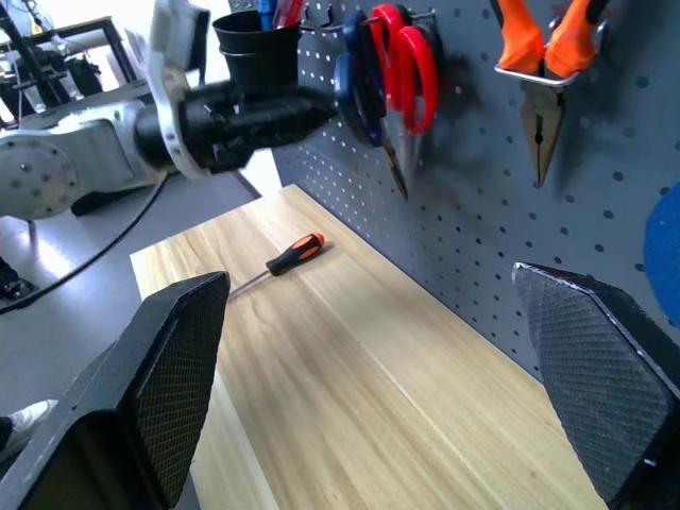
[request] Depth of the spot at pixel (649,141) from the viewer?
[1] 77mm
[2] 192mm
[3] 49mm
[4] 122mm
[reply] [2]
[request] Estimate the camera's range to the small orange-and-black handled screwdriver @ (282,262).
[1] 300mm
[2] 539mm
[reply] [2]
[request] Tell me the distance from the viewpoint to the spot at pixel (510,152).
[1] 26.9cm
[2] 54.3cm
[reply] [1]
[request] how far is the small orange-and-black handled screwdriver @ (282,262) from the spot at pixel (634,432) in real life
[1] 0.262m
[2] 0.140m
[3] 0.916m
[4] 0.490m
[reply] [4]
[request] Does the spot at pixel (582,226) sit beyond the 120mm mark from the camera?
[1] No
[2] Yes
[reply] [2]
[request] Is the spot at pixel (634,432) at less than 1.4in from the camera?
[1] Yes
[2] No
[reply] [2]
